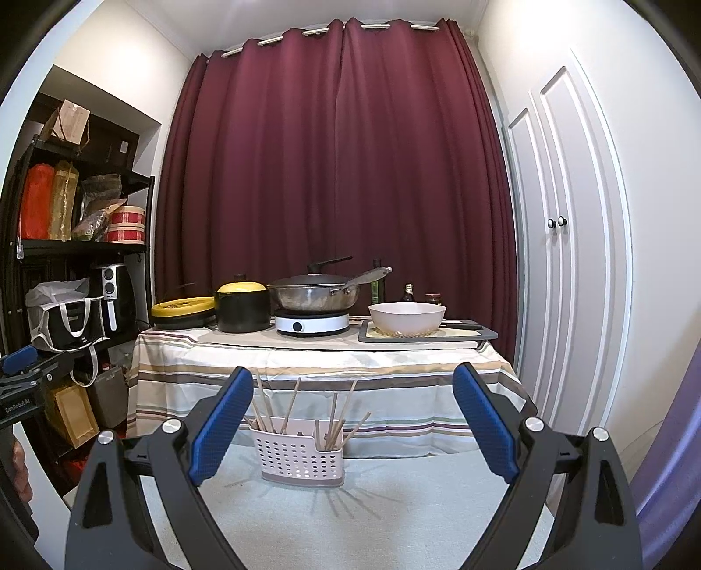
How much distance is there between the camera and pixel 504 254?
941 millimetres

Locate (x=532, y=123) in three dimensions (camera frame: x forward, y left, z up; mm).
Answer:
(747, -744, 713)

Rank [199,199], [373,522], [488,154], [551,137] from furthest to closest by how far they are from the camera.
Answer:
[199,199], [488,154], [551,137], [373,522]

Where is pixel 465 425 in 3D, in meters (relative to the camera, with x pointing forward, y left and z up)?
(0.604, -0.299, -0.340)

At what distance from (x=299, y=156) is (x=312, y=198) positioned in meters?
0.219

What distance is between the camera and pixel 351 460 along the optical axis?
0.563m

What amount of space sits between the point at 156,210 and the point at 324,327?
113.0 centimetres

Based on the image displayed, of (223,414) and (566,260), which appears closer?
(223,414)

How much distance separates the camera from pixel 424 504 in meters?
0.396

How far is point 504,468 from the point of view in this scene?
0.209 ft

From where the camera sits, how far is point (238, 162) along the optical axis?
1.128 metres

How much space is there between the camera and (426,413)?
642 millimetres

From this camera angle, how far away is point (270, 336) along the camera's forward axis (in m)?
0.841

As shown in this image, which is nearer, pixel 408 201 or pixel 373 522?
pixel 373 522

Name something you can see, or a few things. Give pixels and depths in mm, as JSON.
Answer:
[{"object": "pale pink perforated utensil holder", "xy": [302, 456], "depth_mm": 457}]

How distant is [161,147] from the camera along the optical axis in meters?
1.023

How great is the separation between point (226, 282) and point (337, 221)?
1.961 feet

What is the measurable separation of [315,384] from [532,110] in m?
1.297
